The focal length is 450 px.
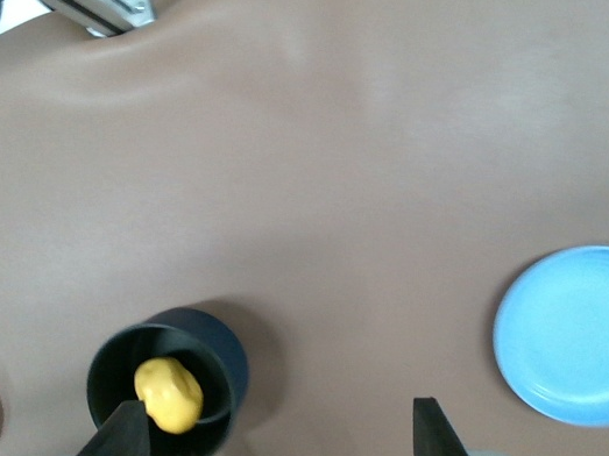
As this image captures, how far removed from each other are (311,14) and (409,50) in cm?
11.5

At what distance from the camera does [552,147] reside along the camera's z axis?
477mm

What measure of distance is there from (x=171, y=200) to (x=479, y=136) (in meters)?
0.360

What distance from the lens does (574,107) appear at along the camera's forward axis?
47.0cm

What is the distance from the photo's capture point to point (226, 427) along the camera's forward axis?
1.612ft

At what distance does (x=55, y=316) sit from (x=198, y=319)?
214mm

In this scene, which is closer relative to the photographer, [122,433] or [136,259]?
[122,433]

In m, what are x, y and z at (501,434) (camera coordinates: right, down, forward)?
(0.231, 0.242, 0.515)

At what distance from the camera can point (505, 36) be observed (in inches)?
18.66

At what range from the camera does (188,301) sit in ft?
1.826

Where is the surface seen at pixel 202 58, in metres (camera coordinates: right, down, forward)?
(-0.118, -0.195, 0.525)

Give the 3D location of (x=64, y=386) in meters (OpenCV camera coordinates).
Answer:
(-0.320, 0.212, 0.595)

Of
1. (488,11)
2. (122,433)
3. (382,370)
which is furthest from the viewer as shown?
(382,370)

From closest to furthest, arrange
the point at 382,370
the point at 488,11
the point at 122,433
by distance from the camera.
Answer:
1. the point at 122,433
2. the point at 488,11
3. the point at 382,370

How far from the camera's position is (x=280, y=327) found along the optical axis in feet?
1.781

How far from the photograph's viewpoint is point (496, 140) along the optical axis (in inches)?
19.10

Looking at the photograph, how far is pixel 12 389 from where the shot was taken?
607 millimetres

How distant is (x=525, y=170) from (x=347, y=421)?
0.358 metres

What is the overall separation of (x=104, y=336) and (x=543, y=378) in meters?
0.533

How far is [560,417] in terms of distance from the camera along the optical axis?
19.02 inches

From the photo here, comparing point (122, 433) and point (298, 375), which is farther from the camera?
point (298, 375)

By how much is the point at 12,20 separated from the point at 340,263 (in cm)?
49.0
